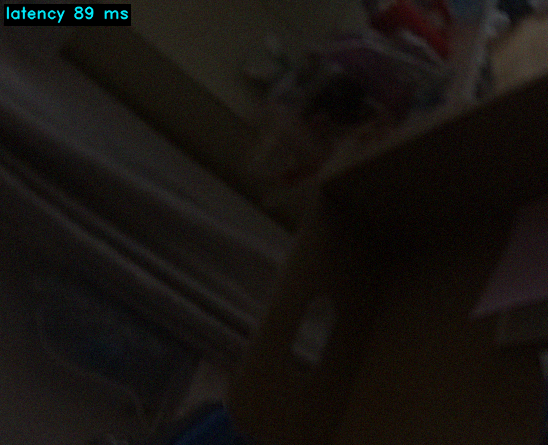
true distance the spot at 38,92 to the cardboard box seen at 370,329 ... 96.3 centimeters.
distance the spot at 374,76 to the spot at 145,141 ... 69.3 centimeters.
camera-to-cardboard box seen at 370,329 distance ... 54.5 centimeters.
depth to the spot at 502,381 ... 37.7 centimeters.
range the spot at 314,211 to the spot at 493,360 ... 22.4 centimeters.
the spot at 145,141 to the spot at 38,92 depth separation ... 29.7 centimeters.
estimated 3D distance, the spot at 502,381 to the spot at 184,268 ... 97.6 centimeters.
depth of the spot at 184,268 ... 128.9 centimeters.
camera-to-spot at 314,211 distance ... 55.5 centimeters.
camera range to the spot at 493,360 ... 39.7 centimeters.
